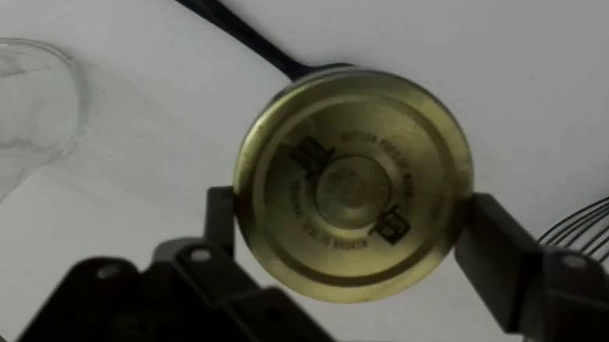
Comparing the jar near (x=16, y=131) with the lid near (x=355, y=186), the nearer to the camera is the lid.
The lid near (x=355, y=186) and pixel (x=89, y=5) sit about 27.6 cm from each other.
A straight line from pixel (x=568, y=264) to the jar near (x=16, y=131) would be 24.2 cm long.
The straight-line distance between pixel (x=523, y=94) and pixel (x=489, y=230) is 25.7 cm.
